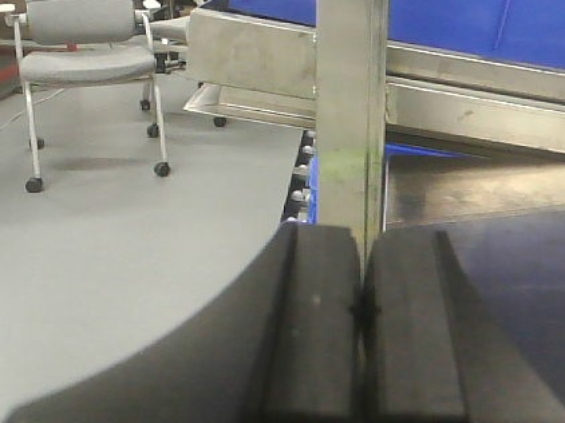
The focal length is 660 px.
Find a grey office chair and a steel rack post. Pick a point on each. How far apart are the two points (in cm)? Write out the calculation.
Grey office chair: at (76, 24), depth ≈ 252.0 cm
Steel rack post: at (352, 24), depth ≈ 56.1 cm
Gap across the image ≈ 106.8 cm
Depth gap = 252.0 - 56.1 = 195.9 cm
Total distance = sqrt(gap across the image^2 + depth gap^2) = sqrt(106.8^2 + 195.9^2) = 223.1 cm
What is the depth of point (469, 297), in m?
0.09
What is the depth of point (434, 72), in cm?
64.8
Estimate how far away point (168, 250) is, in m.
1.97
